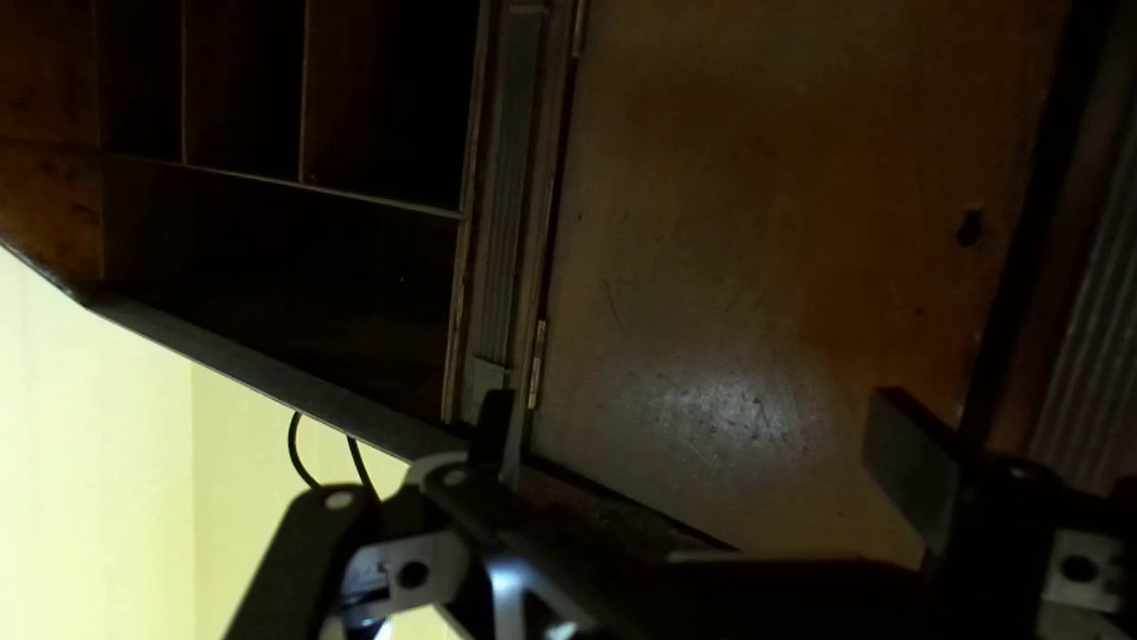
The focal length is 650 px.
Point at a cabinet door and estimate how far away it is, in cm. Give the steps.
Position in the image: (737, 249)
Opposite edges: (559, 231), (995, 289)
Size in the image = sqrt((995 - 559)**2 + (289 - 231)**2) = 440 px
Actual size ~ 14.3 cm
Depth = focal length * actual size / size in the image = 650 * 14.3 / 440 = 21.1 cm
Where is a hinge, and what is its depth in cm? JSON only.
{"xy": [536, 364], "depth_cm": 26.4}
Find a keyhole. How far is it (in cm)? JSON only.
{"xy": [971, 228], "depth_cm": 17.1}
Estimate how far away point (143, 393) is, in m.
0.912
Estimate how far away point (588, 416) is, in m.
0.253
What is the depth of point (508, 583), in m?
0.094
